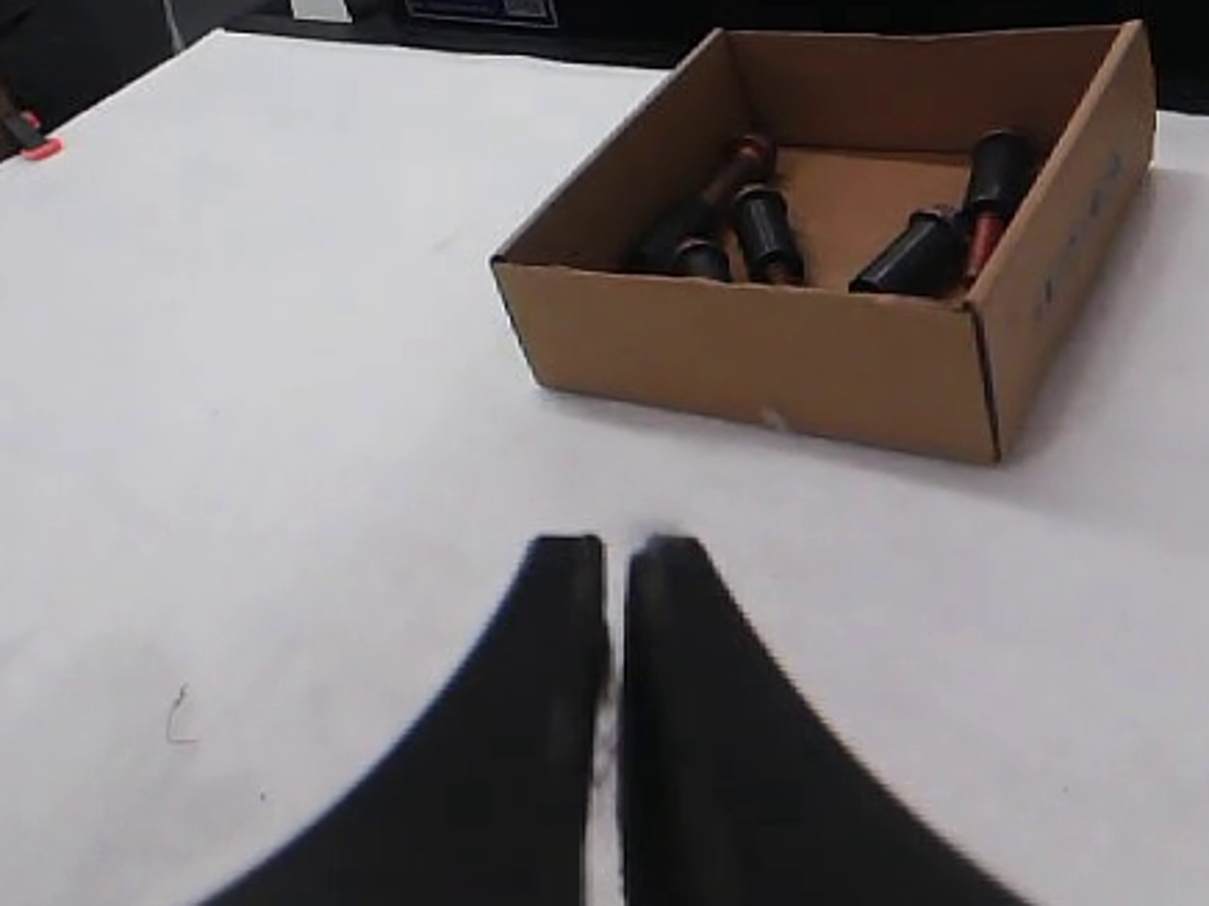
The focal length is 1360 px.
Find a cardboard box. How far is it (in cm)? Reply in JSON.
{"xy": [877, 117], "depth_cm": 47.6}
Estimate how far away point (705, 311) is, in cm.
36.7
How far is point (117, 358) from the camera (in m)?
0.513
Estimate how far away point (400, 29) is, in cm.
78.3
